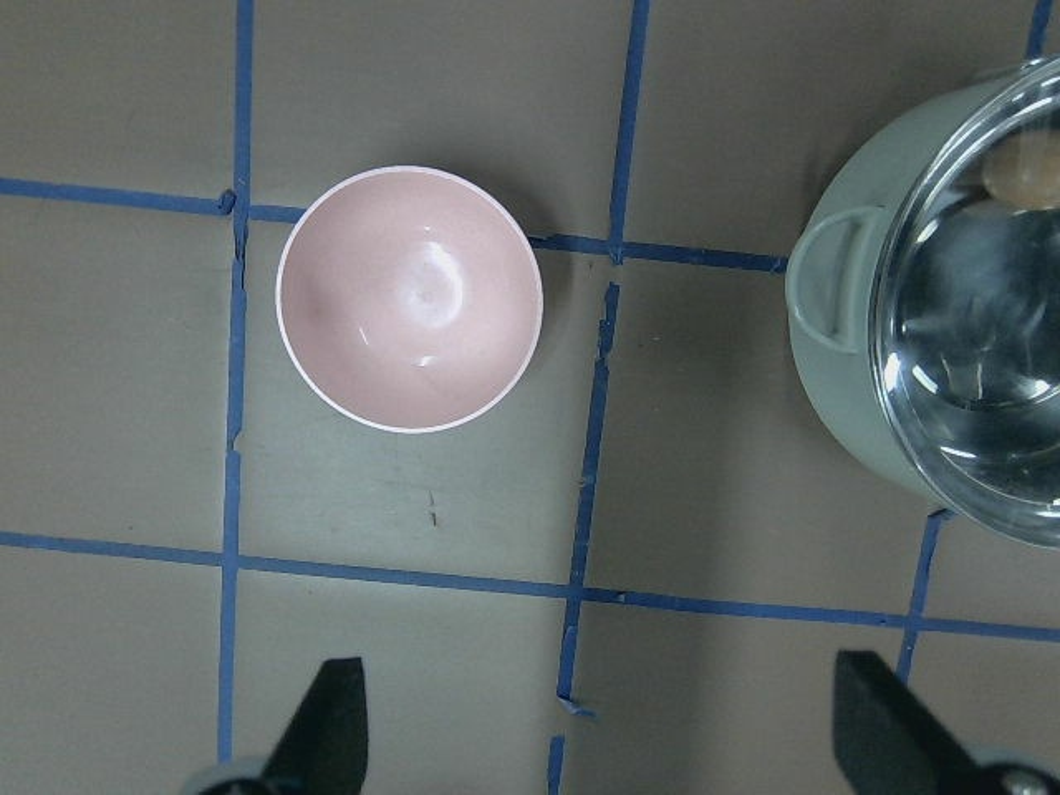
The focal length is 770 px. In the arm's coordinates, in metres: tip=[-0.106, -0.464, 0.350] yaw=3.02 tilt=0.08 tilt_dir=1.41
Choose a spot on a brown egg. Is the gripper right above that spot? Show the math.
Brown egg: pixel (1021, 166)
Where the gripper would land: (554, 390)
Gap right in the image ≈ 0.252 m
Gap up in the image ≈ 0.134 m
Image right, in the arm's axes = (cos(yaw), sin(yaw)) = (cos(3.02), sin(3.02)) = (-0.993, 0.121)
Image up, in the arm's axes = (-sin(yaw), cos(yaw)) = (-0.121, -0.993)
Move = gap right × image right + gap up × image up = 0.252 × (-0.993, 0.121) + 0.134 × (-0.121, -0.993) = (-0.266, -0.103) m
Target = tip + move = (-0.106, -0.464) + (-0.266, -0.103) = (-0.372, -0.567) m
Distance to move = √((-0.266)² + (-0.103)²) = 0.285 m
Lined up (within 0.02 m)? 0.285 ≥ 0.02, so no
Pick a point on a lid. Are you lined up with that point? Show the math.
Lid: pixel (966, 290)
Where the gripper would land: (554, 390)
Gap right in the image ≈ 0.242 m
Gap up in the image ≈ 0.066 m
Image right, in the arm's axes = (cos(yaw), sin(yaw)) = (cos(3.02), sin(3.02)) = (-0.993, 0.121)
Image up, in the arm's axes = (-sin(yaw), cos(yaw)) = (-0.121, -0.993)
Move = gap right × image right + gap up × image up = 0.242 × (-0.993, 0.121) + 0.066 × (-0.121, -0.993) = (-0.248, -0.036) m
Target = tip + move = (-0.106, -0.464) + (-0.248, -0.036) = (-0.354, -0.500) m
Distance to move = √((-0.248)² + (-0.036)²) = 0.251 m
Lined up (within 0.02 m)? 0.251 ≥ 0.02, so no
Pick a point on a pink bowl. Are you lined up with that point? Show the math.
Pink bowl: pixel (409, 302)
Where the gripper would land: (554, 390)
Gap right in the image ≈ -0.092 m
Gap up in the image ≈ 0.059 m
Image right, in the arm's axes = (cos(yaw), sin(yaw)) = (cos(3.02), sin(3.02)) = (-0.993, 0.121)
Image up, in the arm's axes = (-sin(yaw), cos(yaw)) = (-0.121, -0.993)
Move = gap right × image right + gap up × image up = -0.092 × (-0.993, 0.121) + 0.059 × (-0.121, -0.993) = (0.084, -0.070) m
Target = tip + move = (-0.106, -0.464) + (0.084, -0.070) = (-0.022, -0.534) m
Distance to move = √(0.084² + (-0.070)²) = 0.109 m
Lined up (within 0.02 m)? 0.109 ≥ 0.02, so no
